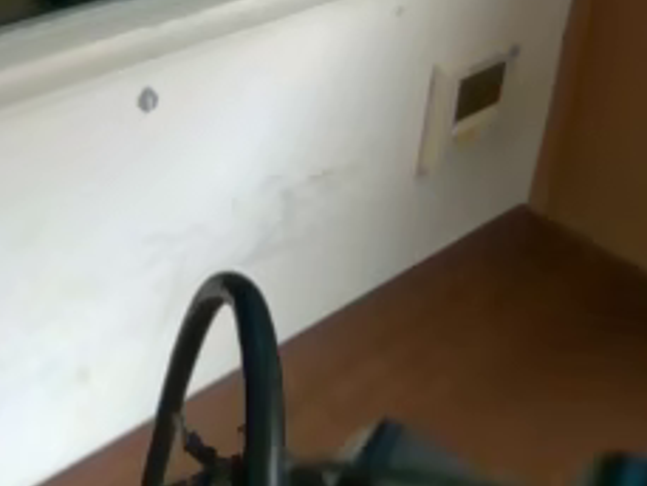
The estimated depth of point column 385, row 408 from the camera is 90.7 cm.
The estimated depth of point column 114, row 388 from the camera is 80.8 cm.
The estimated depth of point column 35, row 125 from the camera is 61.3 cm.
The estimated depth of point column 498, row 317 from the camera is 103.3 cm.
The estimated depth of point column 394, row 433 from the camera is 38.8 cm.
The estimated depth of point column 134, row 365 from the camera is 81.2 cm.
